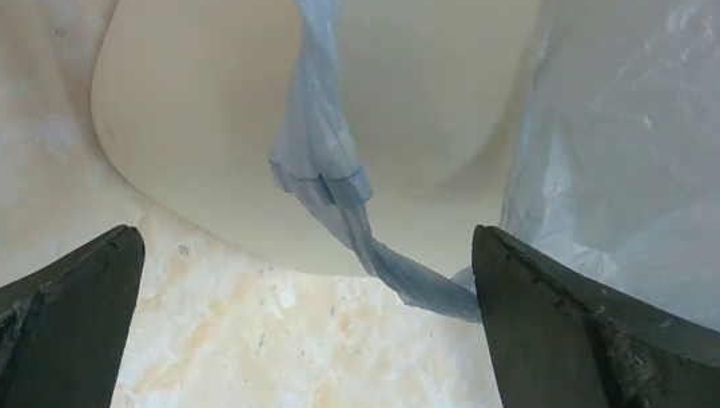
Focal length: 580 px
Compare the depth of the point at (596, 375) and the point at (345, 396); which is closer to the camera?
the point at (596, 375)
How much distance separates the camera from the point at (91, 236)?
0.229 metres
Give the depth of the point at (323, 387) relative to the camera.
0.339 metres
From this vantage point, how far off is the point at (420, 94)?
0.160 metres
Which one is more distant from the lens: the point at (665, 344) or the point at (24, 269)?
the point at (24, 269)
